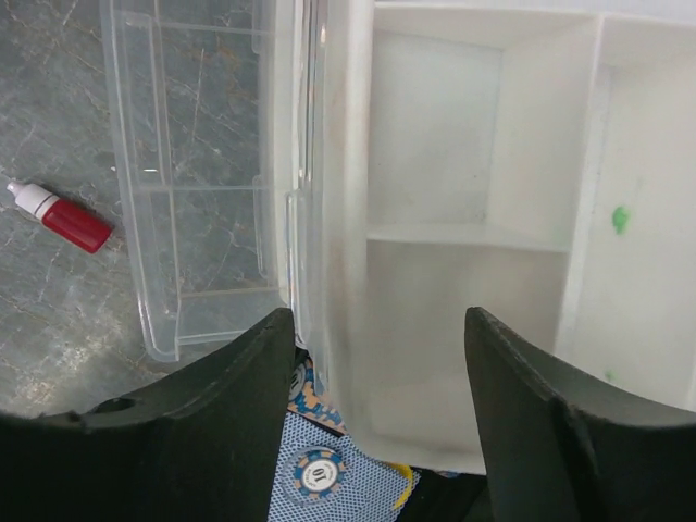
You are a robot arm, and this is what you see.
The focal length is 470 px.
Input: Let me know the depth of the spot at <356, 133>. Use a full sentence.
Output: The range from the camera to the spot at <356, 133> is 12.5 centimetres.
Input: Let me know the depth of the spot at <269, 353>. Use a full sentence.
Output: The range from the camera to the spot at <269, 353> is 11.3 centimetres.
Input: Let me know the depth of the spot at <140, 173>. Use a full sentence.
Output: The range from the camera to the spot at <140, 173> is 32.4 centimetres.
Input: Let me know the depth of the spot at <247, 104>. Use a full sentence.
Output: The range from the camera to the spot at <247, 104> is 33.1 centimetres.
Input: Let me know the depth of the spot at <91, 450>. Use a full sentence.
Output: The range from the camera to the spot at <91, 450> is 4.9 centimetres.
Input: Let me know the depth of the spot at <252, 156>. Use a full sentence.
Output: The range from the camera to the spot at <252, 156> is 34.0 centimetres.
